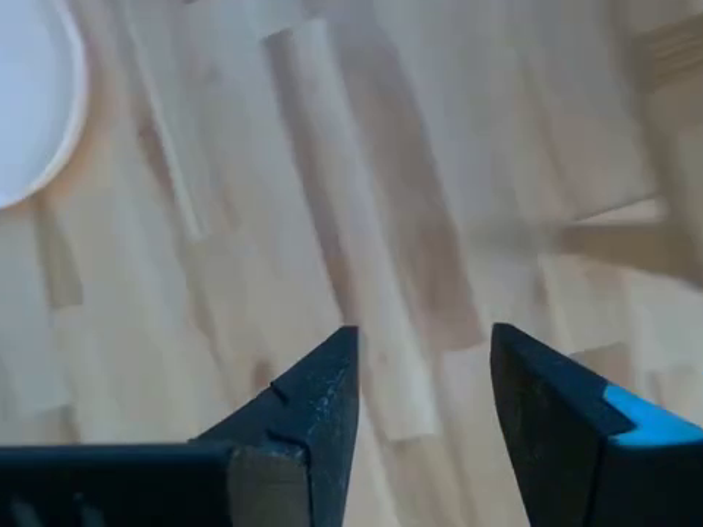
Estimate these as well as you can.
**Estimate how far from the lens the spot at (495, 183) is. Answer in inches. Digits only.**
11.3

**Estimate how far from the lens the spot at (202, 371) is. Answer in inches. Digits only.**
13.4

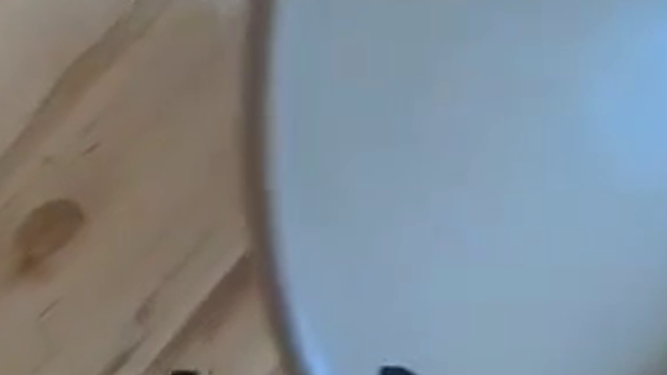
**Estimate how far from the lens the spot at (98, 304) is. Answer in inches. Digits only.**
10.9

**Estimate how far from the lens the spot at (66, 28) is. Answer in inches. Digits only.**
10.6

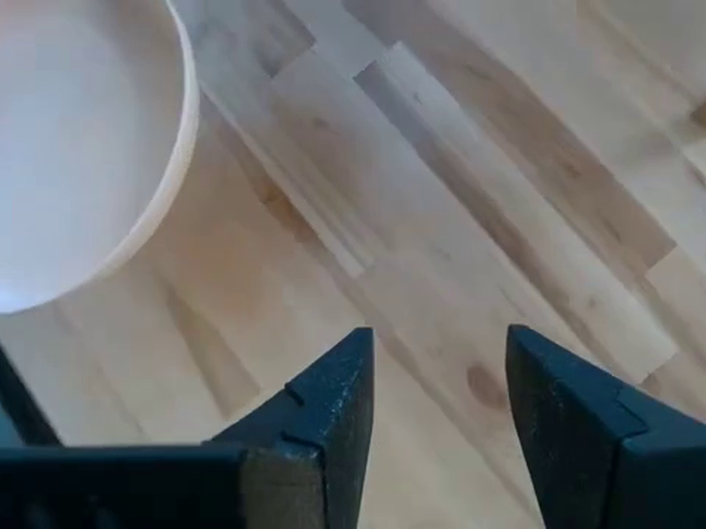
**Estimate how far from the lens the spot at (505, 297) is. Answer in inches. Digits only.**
11.9

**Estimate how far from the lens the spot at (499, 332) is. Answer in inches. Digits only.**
11.8

